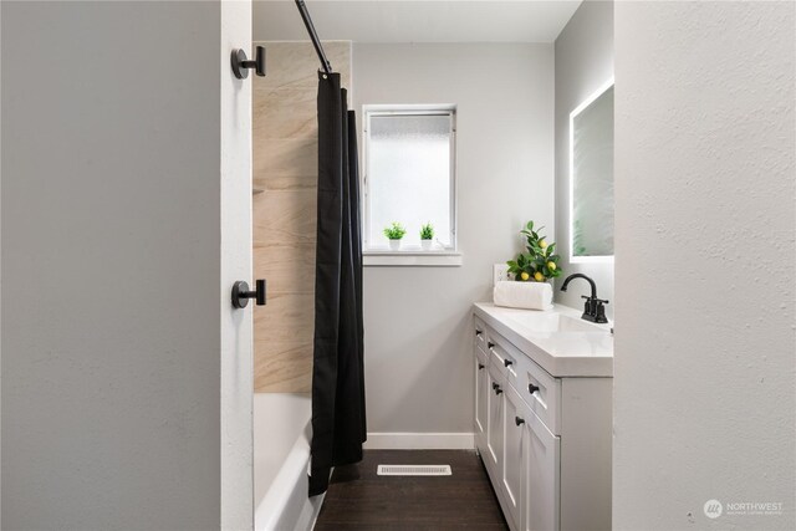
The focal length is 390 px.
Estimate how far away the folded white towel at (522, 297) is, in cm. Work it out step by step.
Endpoints: (492, 292), (552, 297)
True size ≈ 32.4 cm
Apparent size = √((552 - 492)² + (297 - 292)²) = 60 px
Depth = focal length · true size / apparent size = 390 · 32.4 / 60 = 210.6 cm
